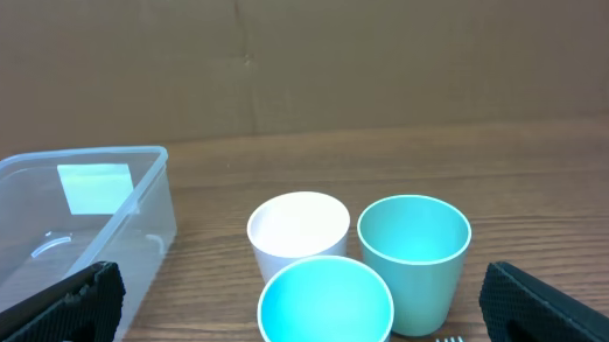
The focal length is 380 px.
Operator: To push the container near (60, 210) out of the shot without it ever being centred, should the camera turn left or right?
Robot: right
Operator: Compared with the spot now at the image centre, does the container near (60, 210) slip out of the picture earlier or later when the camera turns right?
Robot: earlier
